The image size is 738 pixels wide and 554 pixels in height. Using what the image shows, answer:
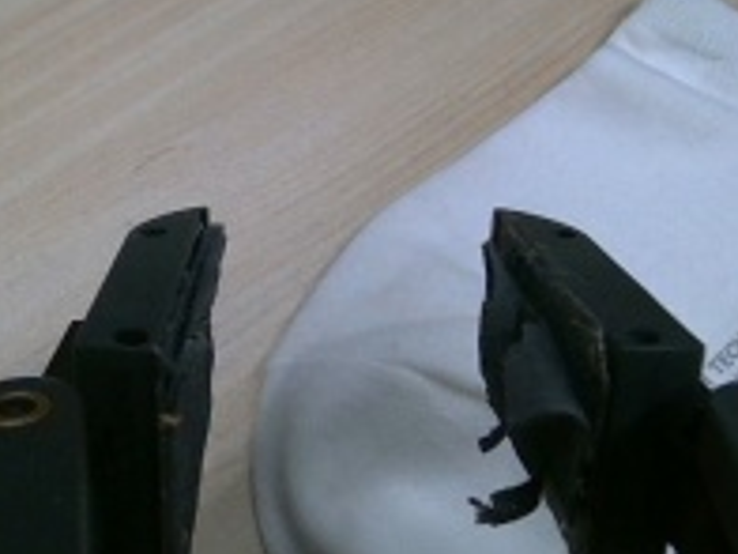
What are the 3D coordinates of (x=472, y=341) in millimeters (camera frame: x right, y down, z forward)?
(18, 11, 147)

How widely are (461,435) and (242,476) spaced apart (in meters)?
0.036

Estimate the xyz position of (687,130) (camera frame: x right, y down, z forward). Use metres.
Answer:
(0.069, -0.032, 0.186)

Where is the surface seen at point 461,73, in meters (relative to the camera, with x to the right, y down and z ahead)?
(0.020, -0.045, 0.181)

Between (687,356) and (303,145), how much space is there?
0.334ft

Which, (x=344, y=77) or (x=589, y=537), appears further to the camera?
(x=344, y=77)

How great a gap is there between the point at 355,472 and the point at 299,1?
108 millimetres

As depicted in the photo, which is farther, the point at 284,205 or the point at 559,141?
the point at 559,141

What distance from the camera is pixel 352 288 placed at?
0.147 meters

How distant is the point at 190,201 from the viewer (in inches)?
5.87

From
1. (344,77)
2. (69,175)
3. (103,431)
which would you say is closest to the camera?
(103,431)

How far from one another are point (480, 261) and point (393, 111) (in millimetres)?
39

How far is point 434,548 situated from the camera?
4.99 inches

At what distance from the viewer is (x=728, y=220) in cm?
17.5

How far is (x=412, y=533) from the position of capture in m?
0.127

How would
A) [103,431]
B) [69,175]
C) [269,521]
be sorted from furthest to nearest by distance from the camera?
[69,175], [269,521], [103,431]

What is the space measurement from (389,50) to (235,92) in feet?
0.123

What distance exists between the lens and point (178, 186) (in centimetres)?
15.0

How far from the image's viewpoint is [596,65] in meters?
0.191

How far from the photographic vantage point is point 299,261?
5.80 inches

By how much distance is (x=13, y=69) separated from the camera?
0.510 ft

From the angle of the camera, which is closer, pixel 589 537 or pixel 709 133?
pixel 589 537

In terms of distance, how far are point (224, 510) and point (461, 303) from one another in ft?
0.184
